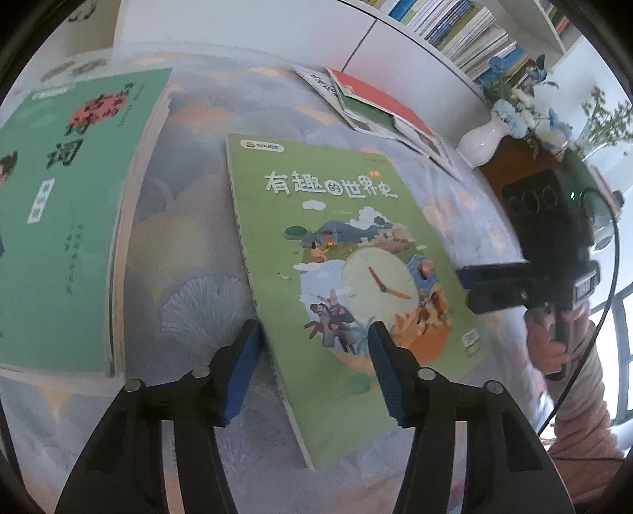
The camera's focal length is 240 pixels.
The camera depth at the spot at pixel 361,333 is 13.3 centimeters.
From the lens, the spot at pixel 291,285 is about 13.3 centimeters away.
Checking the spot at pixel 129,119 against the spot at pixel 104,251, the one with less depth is the spot at pixel 104,251.
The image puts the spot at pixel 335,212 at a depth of 17.4 centimeters.
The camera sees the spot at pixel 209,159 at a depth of 15.2 centimeters.
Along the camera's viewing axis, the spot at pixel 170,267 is 11.0 centimeters out.
